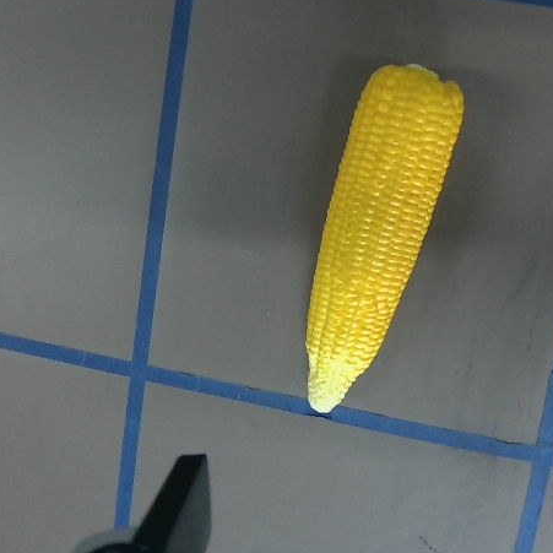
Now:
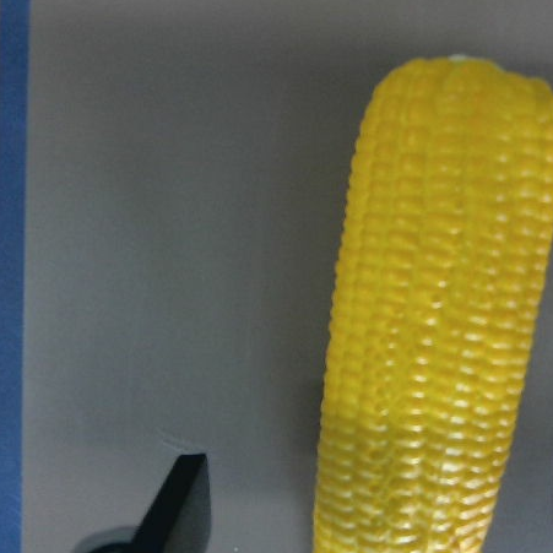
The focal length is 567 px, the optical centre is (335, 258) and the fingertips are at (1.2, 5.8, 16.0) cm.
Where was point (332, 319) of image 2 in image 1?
[333, 192]
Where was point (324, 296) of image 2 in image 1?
[331, 182]
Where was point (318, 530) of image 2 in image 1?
[312, 293]
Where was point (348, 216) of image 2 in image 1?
[348, 140]
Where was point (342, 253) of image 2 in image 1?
[342, 158]
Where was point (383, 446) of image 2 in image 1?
[346, 250]
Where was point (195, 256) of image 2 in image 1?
[267, 153]
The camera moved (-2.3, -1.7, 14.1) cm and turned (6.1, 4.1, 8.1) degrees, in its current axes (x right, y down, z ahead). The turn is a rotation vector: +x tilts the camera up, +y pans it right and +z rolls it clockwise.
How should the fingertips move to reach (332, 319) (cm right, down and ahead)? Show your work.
Match in image 1: (333, 192)
Lens distortion: small
Without the rotation = (333, 192) rotated by (-6.1, -4.1, -8.1) degrees = (288, 256)
Disparity in y = 256 - 319 = -63 px
Pixels from centre = 256 - 258 = -2 px
Depth = (focal length * move down - pixels from centre * move ahead) / disparity = (567 * (-1.7) - (-2) * 14.1) / (-63) = (-963.9 - (-28.2)) / (-63) = -935.7 / (-63) = 14.9 cm
Right of the camera = (x - centre x) * depth / focal length = (332 - 335) * 14.9 / 567 = -0.1 cm
Down from the camera = (y - centre y) * depth / focal length = (319 - 258) * 14.9 / 567 = 1.6 cm
Offset = (right, down, depth) - fingertips = (-0.1, 1.6, 14.9) - (1.2, 5.8, 16.0) = (-1.3, -4.2, -1.1) cm
Would the fingertips close on that exact spot? no
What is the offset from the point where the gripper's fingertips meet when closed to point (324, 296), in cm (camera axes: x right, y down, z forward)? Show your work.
Match in image 1: (331, 182)
Lens distortion: small
Without the rotation = (331, 182) rotated by (-6.1, -4.1, -8.1) degrees = (284, 247)
Disparity in y = 247 - 296 = -49 px
Pixels from centre = 247 - 258 = -11 px
Depth = (focal length * move down - pixels from centre * move ahead) / disparity = (567 * (-1.7) - (-11) * 14.1) / (-49) = (-963.9 - (-155.1)) / (-49) = -808.8 / (-49) = 16.5 cm
Right of the camera = (x - centre x) * depth / focal length = (324 - 335) * 16.5 / 567 = -0.3 cm
Down from the camera = (y - centre y) * depth / focal length = (296 - 258) * 16.5 / 567 = 1.1 cm
Offset = (right, down, depth) - fingertips = (-0.3, 1.1, 16.5) - (1.2, 5.8, 16.0) = (-1.5, -4.7, 0.5) cm
Would the fingertips close on that exact spot? no
